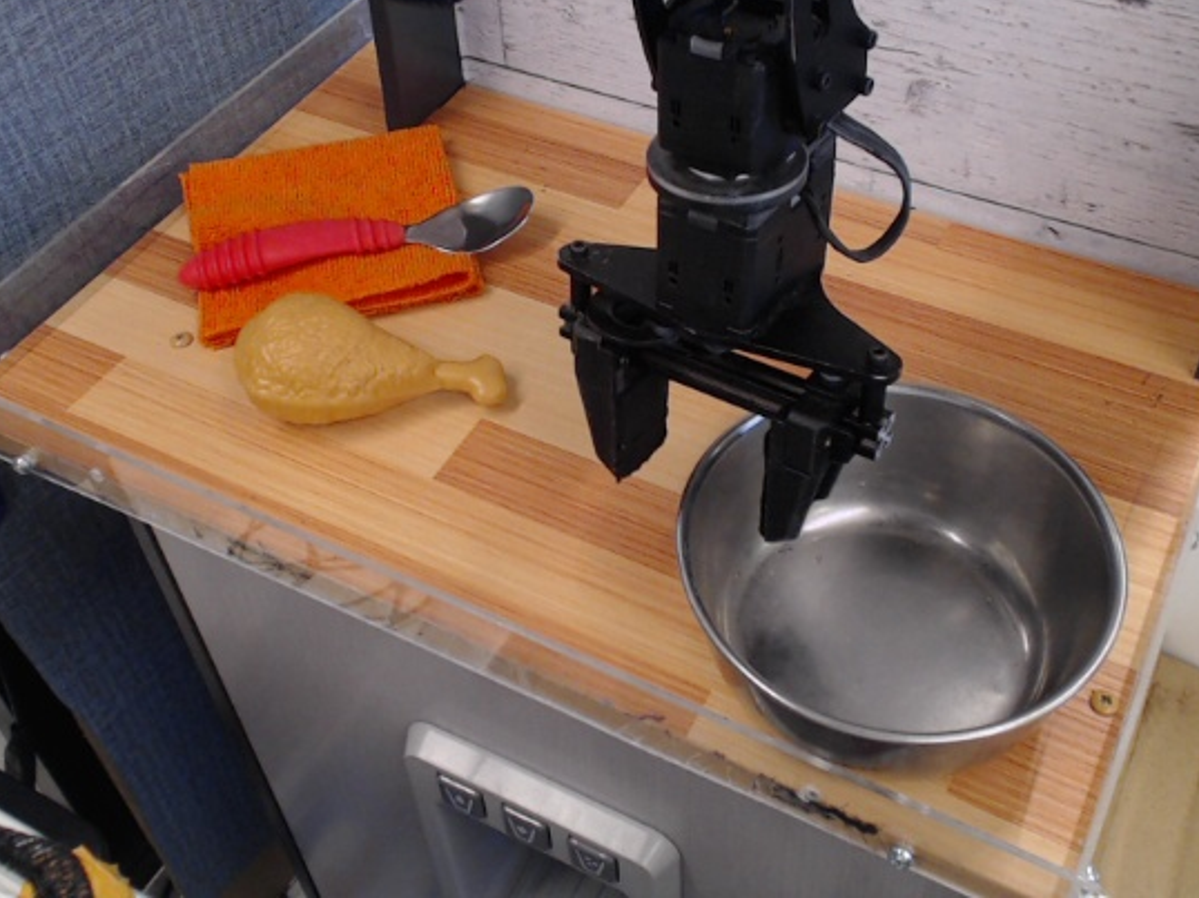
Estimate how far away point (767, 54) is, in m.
0.304
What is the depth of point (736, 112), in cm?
31.2
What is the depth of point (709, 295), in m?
0.346
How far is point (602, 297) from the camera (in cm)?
38.3
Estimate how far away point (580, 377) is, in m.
0.385
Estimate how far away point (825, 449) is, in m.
0.355
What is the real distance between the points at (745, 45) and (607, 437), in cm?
13.4
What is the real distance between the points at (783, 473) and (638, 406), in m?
0.057
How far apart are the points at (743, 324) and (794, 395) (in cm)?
2.7
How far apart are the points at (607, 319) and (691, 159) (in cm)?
6.8
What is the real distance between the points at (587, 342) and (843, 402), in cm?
7.3
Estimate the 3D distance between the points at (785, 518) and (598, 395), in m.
0.063
